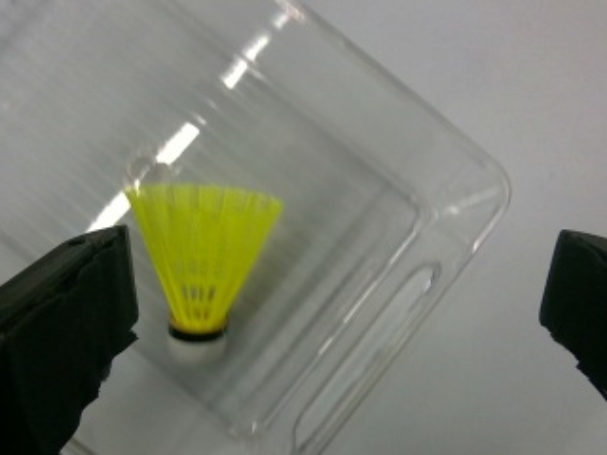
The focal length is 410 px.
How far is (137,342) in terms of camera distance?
0.203m

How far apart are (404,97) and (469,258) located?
91 millimetres

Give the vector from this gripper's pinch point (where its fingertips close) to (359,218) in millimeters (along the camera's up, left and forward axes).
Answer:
(12, -20, 98)

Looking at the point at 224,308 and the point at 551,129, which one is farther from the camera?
the point at 551,129

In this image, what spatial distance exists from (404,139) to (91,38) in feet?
0.552

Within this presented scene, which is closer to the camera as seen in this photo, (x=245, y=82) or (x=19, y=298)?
(x=19, y=298)

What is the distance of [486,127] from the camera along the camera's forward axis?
0.218 metres

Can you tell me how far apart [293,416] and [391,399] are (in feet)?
0.168

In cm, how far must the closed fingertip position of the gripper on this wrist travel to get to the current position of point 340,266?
9.8

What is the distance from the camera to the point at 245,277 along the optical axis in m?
0.207

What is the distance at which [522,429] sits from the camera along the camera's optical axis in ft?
0.703

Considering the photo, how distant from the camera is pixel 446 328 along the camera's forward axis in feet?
0.700

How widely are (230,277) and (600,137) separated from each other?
209 millimetres

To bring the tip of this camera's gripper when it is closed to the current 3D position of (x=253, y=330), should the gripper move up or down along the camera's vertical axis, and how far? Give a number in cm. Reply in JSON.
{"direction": "down", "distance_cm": 4.4}

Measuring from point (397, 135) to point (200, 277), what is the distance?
0.402 feet

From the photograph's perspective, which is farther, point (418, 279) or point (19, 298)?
point (418, 279)

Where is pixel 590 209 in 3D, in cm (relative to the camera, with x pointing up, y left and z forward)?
(1.0, -15.4, 22.0)

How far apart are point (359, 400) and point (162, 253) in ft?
0.403

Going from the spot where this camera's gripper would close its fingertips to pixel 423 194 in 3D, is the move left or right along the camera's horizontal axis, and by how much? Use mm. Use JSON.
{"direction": "right", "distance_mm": 54}

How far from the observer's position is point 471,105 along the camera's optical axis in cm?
21.8

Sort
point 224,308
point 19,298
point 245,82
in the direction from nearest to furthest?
point 19,298, point 224,308, point 245,82

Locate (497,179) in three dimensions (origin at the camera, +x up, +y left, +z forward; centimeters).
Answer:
(2.5, -10.3, 21.7)

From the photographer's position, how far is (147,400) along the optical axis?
20.3cm

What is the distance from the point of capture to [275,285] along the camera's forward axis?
0.683ft

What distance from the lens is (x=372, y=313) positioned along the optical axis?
0.693 feet

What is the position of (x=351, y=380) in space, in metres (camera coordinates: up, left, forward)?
(-0.078, -0.025, 0.210)

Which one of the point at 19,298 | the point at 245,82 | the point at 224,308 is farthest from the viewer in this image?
the point at 245,82
